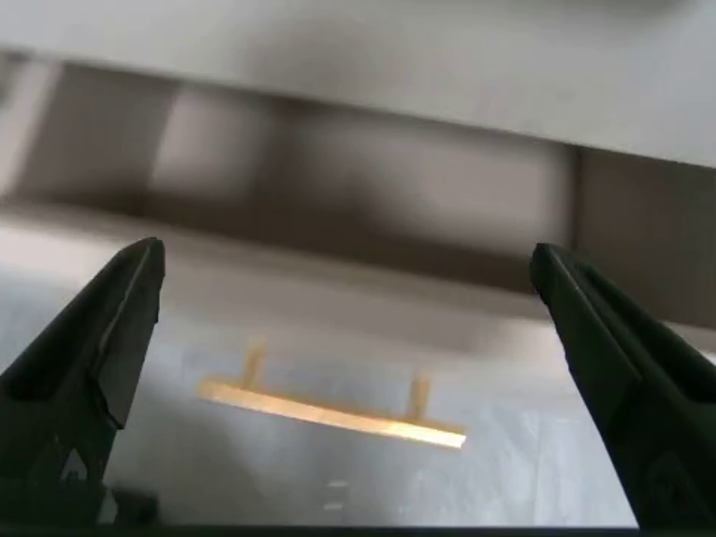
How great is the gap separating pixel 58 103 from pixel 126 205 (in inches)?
4.08

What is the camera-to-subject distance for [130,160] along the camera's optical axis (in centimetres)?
31.8

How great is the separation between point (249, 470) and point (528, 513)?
1.179 feet

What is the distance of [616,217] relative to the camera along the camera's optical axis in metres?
0.316

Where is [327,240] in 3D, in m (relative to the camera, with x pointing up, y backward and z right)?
(0.020, -0.357, -0.023)

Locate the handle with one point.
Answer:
(333,418)

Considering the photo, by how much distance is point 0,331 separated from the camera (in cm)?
65.4

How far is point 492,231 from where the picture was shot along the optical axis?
1.200ft

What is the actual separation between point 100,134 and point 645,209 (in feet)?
1.033

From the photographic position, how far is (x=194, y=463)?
0.628 m

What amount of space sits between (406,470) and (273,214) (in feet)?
1.412

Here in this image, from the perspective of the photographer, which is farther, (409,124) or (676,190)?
(409,124)

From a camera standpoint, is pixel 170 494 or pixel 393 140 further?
pixel 170 494

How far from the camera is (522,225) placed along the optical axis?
0.368 m

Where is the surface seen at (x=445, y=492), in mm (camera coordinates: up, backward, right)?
(-287, -638, 111)

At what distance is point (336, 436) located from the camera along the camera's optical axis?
0.645m

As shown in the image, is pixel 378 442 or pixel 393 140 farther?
pixel 378 442

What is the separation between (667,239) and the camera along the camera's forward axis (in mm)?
266
